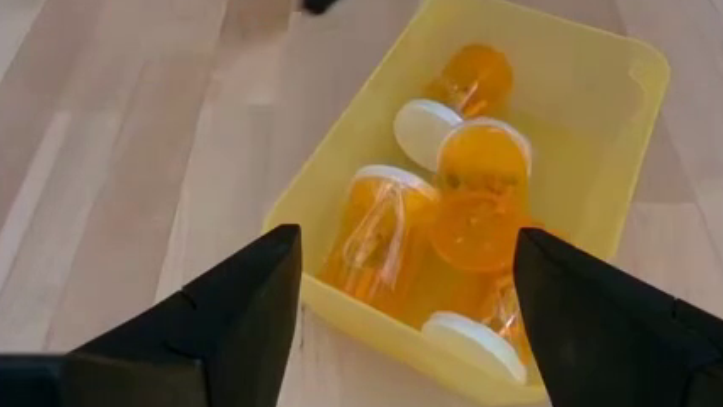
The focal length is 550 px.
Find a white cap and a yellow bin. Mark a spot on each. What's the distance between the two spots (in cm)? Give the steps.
White cap: pixel (459, 333), depth ≈ 20.5 cm
Yellow bin: pixel (590, 75), depth ≈ 29.5 cm
Difference in the image plane ≈ 14.0 cm
Depth difference = 29.5 − 20.5 = 9.0 cm
Straight-line distance = √(difference in the image plane² + depth difference²) = √(14.0² + 9.0²) = 16.6 cm
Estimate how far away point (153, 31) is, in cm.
39.0
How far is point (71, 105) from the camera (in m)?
0.348
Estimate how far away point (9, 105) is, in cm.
35.1
